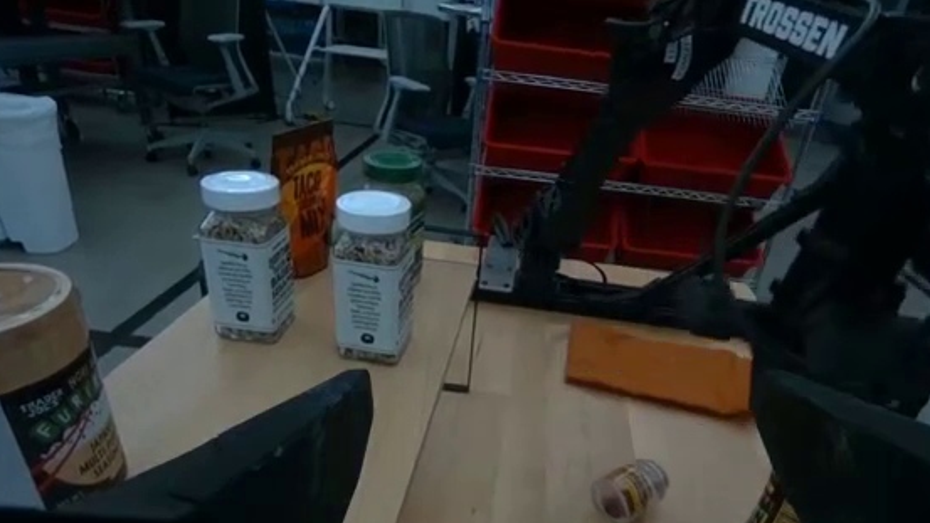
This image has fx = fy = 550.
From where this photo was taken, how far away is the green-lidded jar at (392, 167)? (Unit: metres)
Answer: roughly 0.396 metres
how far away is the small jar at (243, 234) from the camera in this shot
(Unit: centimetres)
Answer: roughly 32.8 centimetres
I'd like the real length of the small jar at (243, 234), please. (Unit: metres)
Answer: roughly 0.109 metres
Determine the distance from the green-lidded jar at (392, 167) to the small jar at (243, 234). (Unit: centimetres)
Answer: roughly 11.6 centimetres
